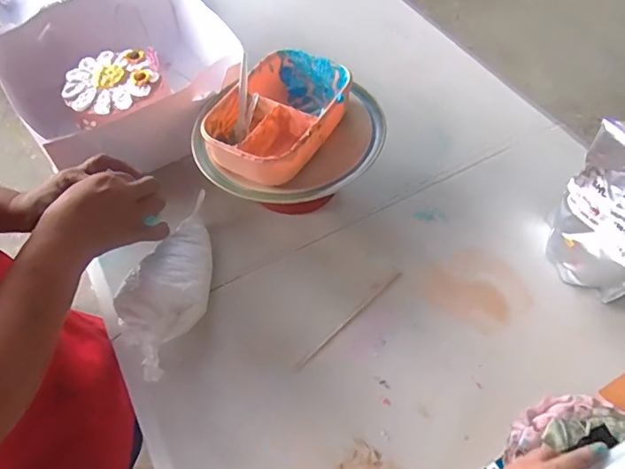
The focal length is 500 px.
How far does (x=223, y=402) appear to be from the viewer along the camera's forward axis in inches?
23.06

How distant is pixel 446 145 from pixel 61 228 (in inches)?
23.43

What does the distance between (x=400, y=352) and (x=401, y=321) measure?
4.0 centimetres

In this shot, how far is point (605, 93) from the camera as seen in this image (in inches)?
77.13

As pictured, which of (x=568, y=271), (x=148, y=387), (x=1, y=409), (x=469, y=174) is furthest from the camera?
(x=469, y=174)

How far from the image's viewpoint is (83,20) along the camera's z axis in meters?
0.936

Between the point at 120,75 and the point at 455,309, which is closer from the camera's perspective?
the point at 455,309

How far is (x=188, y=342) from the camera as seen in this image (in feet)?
1.976

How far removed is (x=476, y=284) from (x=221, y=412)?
356 millimetres

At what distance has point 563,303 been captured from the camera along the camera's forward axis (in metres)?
0.670

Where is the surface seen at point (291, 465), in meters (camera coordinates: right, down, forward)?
(-0.023, 0.254, 0.552)

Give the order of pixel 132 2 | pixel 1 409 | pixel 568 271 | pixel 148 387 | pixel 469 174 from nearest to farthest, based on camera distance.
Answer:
pixel 1 409 < pixel 148 387 < pixel 568 271 < pixel 469 174 < pixel 132 2

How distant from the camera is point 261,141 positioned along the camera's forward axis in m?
0.680

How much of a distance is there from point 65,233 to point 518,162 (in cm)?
66.1

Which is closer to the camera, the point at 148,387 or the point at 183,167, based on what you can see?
the point at 148,387

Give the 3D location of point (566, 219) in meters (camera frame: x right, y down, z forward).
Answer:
(0.326, -0.020, 0.645)

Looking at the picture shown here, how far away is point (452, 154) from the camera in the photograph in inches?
32.16

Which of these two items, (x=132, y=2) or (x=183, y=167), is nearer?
(x=183, y=167)

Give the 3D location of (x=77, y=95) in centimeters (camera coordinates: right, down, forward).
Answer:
(-37.5, -22.2, 80.0)

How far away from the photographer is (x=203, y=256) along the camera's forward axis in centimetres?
67.2

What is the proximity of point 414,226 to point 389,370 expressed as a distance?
232 mm

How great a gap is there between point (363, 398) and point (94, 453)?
40.5cm

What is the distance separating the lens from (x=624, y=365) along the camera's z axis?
625mm
